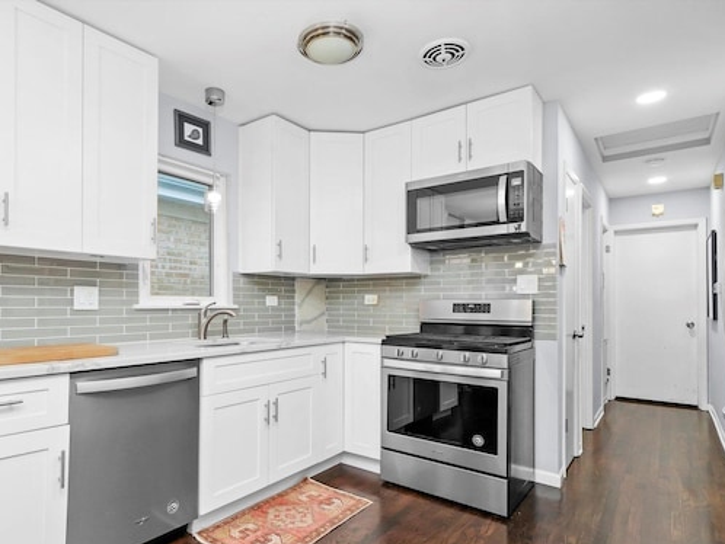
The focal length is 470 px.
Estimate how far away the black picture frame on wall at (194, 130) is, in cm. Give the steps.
Opposite edges: (174, 110), (209, 156)
True size ≈ 36.8 cm
Apparent size = √((209 − 174)² + (156 − 110)²) = 58 px
Depth = focal length × true size / apparent size = 470 × 36.8 / 58 = 298.2 cm
